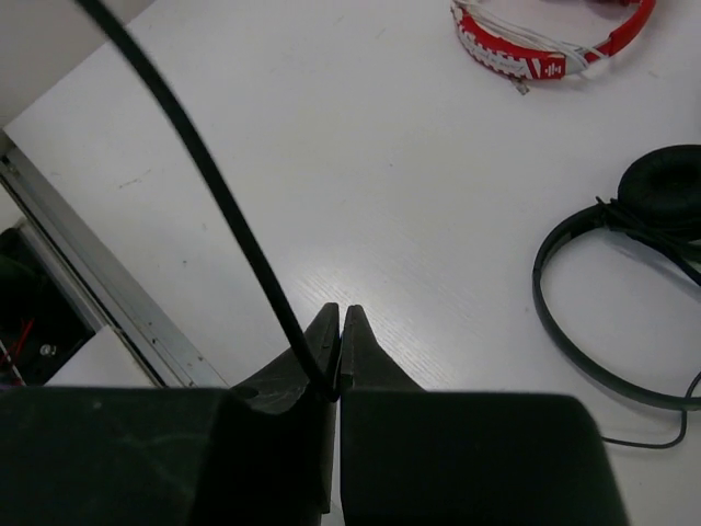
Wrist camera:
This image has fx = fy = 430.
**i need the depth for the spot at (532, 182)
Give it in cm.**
36 cm.

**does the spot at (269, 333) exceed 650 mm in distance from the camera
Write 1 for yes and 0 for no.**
0

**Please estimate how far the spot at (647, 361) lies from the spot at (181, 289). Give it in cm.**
38 cm.

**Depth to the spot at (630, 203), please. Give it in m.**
0.30 m.

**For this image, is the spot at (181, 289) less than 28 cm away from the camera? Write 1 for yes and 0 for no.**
0

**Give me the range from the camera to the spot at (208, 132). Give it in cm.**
48 cm.

